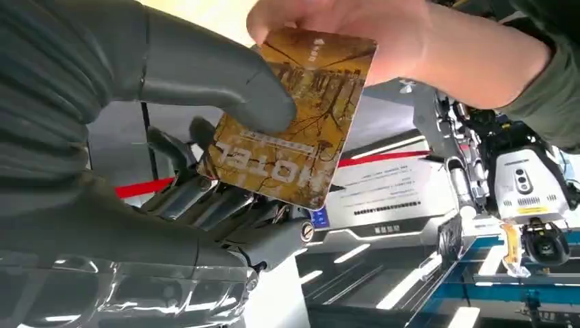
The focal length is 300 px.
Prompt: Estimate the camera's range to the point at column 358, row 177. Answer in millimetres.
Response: 6604 millimetres

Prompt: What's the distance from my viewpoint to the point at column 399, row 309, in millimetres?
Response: 3438 millimetres

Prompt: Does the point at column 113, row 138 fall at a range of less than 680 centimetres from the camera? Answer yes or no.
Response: yes

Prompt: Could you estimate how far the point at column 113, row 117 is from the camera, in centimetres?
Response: 246.6 centimetres

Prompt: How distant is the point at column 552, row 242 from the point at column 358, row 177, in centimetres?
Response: 508.9 centimetres

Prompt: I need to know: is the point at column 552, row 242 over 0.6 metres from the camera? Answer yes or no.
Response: yes

